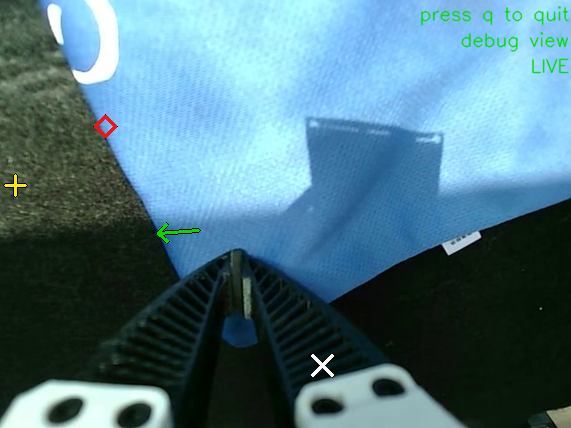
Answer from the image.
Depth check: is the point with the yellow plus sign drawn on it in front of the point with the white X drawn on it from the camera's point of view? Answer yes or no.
No.
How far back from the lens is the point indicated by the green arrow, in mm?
138
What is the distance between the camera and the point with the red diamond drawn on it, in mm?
125
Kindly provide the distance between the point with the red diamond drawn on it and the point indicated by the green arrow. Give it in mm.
38
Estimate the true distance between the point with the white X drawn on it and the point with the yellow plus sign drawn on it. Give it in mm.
115
